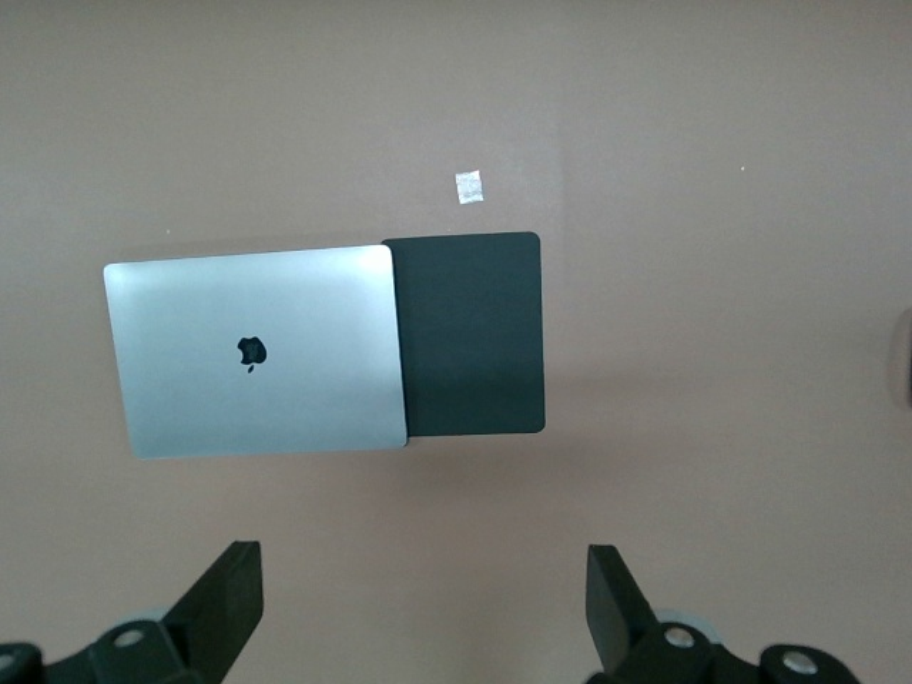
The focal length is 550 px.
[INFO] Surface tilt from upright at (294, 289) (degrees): 90
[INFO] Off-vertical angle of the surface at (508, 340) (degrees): 90
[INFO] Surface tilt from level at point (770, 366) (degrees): 0
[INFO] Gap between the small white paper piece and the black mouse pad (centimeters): 3.0
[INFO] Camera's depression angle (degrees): 81
